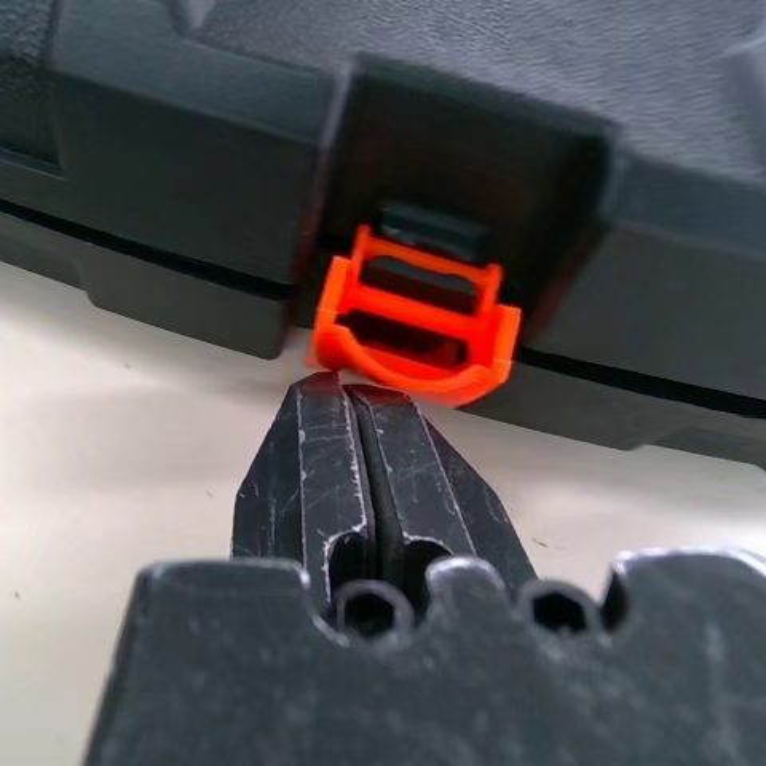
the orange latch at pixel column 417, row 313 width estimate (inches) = 1.1
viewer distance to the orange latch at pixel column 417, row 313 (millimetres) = 89
